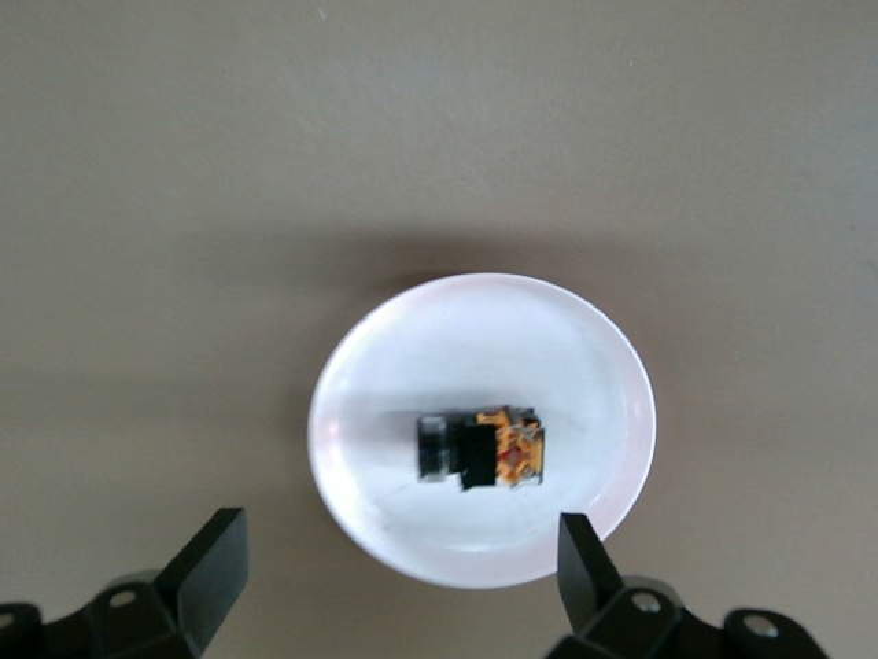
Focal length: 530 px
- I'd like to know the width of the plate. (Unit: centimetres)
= 18.4
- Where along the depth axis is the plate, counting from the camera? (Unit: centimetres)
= 28.8
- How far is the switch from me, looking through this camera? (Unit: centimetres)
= 27.4
